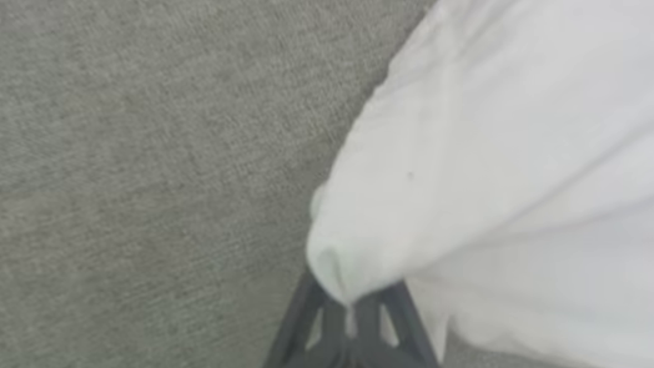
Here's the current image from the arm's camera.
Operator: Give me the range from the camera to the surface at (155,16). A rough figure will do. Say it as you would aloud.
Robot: one hundred sixty-nine millimetres
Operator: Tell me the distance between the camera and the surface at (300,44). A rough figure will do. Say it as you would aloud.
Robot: one hundred seventy-four millimetres
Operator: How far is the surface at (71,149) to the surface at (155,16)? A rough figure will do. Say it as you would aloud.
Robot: forty-two millimetres
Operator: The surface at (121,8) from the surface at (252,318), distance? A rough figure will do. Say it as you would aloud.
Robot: eighty-nine millimetres
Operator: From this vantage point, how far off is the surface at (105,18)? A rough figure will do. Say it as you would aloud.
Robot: one hundred sixty-seven millimetres
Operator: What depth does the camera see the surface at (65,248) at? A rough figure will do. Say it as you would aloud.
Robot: one hundred forty-eight millimetres
